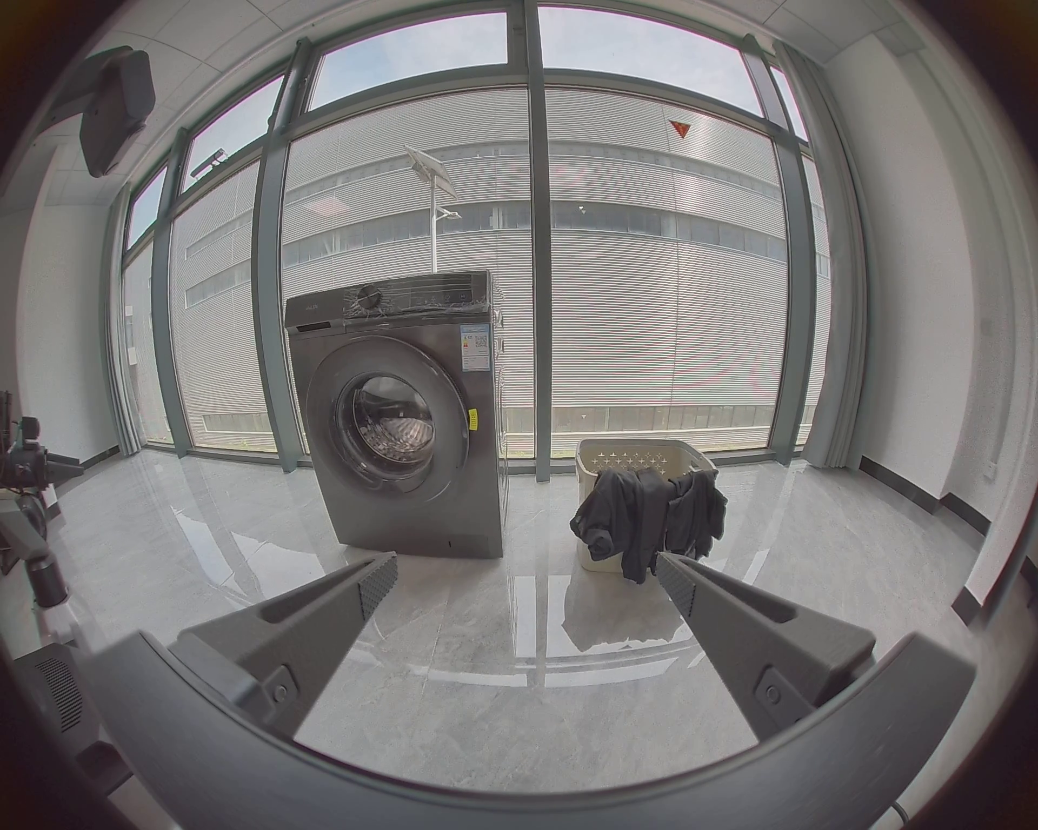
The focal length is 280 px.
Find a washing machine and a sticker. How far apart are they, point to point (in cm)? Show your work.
Washing machine: at (394, 361), depth ≈ 65.2 cm
Sticker: at (473, 335), depth ≈ 63.3 cm
Offset across the image ≈ 20.8 cm
Depth offset = 65.2 - 63.3 = 1.9 cm
Straight-line distance = √(offset across the image² + depth offset²) = √(20.8² + 1.9²) = 20.9 cm
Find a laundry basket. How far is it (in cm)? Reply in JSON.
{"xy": [668, 456], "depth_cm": 87.0}
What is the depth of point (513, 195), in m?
1.08
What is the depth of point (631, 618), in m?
0.60
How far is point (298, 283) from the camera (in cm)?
120.3
